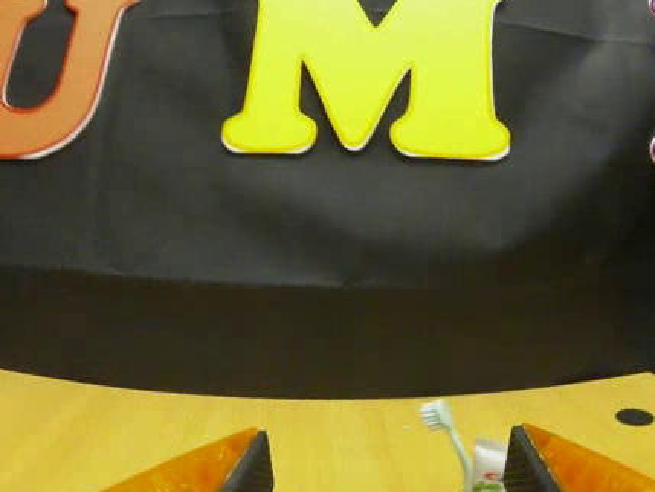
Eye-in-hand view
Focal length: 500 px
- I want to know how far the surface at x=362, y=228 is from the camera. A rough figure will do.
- It's roughly 0.56 metres from the lens.
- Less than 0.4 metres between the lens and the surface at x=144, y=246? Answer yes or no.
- no
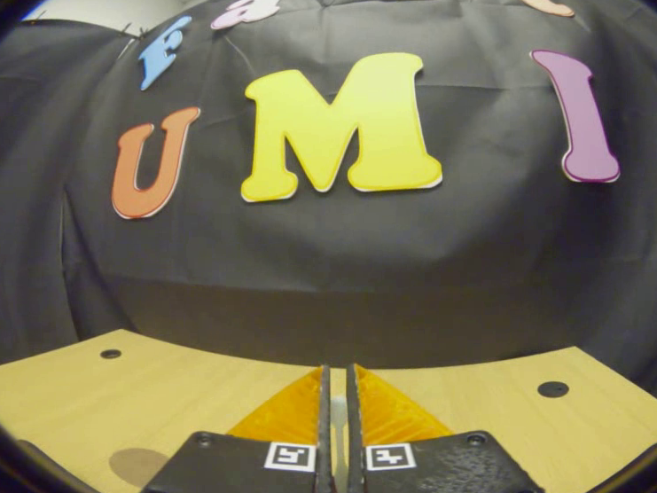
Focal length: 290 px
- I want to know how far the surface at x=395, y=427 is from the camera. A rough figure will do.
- It's roughly 0.08 metres from the lens.
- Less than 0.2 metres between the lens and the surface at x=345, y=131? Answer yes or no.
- no
